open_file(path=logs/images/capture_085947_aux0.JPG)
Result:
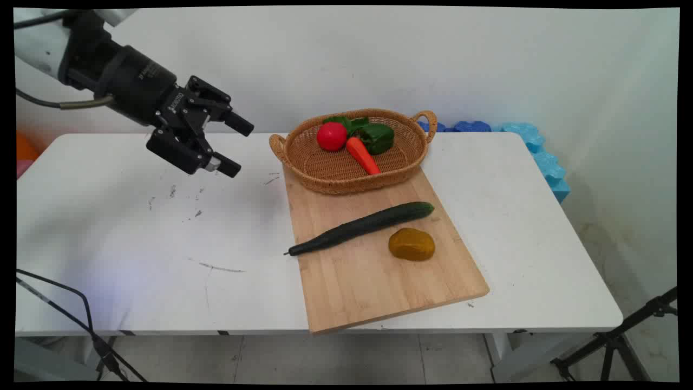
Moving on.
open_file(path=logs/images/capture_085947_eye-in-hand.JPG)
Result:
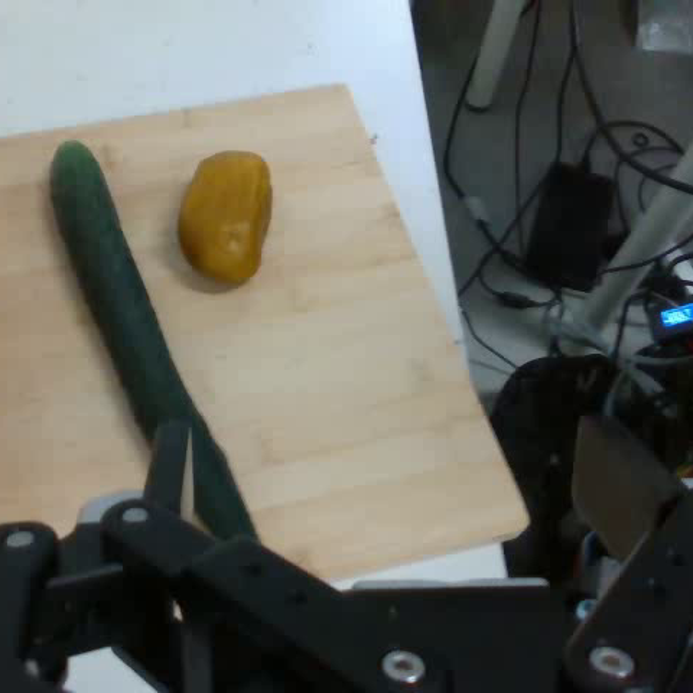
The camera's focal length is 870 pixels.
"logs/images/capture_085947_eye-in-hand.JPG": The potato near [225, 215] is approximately 58 mm in width.
